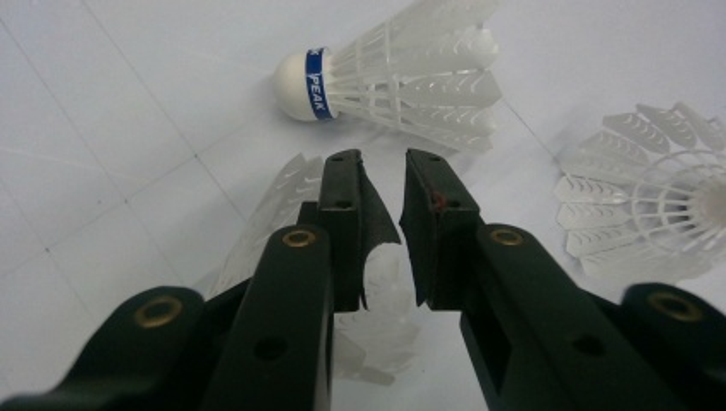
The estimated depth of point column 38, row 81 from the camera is 14.6 cm.
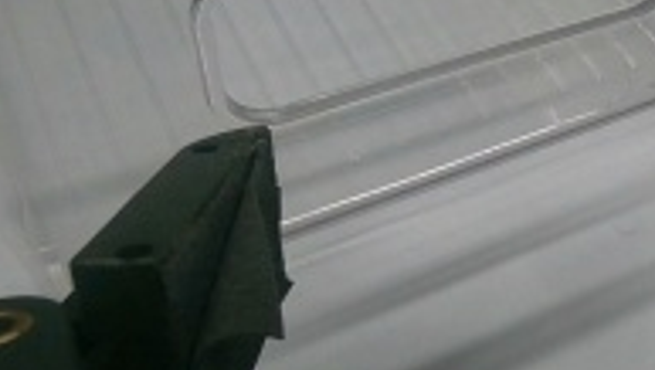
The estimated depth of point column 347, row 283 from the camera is 14.6 cm.
